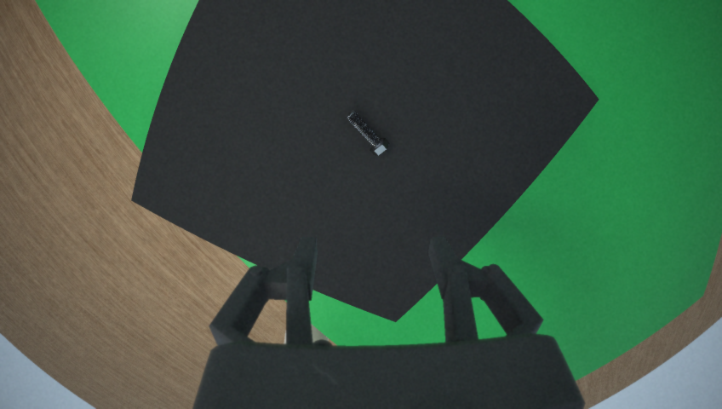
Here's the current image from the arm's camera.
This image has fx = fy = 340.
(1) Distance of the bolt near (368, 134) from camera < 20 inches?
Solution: yep
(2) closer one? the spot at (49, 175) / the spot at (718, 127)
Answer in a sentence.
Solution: I'd say the spot at (718, 127).
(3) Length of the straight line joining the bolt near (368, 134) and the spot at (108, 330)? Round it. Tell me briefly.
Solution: Roughly 95 inches in a straight line.
